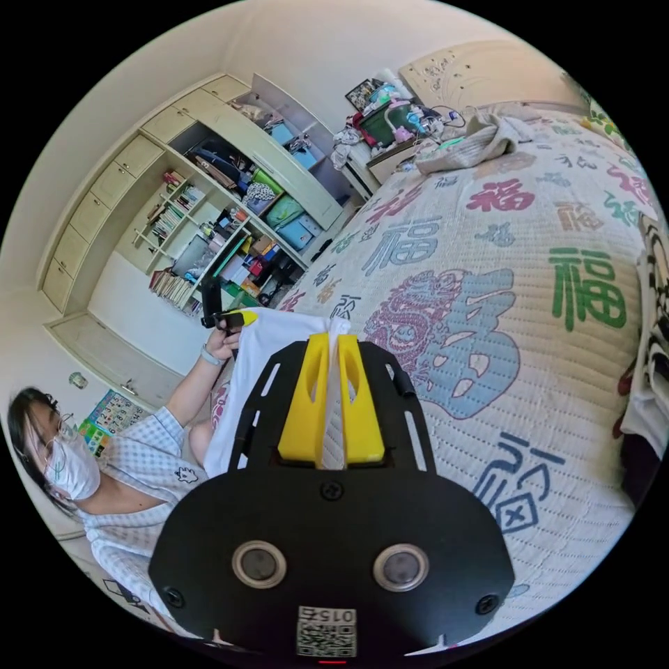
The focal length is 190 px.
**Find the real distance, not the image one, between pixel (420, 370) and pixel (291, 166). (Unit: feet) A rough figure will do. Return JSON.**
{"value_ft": 7}

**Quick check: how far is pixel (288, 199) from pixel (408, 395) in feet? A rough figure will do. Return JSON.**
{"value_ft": 7}

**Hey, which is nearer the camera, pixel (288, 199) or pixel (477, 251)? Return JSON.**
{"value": "pixel (477, 251)"}

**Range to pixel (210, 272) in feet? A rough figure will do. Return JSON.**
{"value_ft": 5}

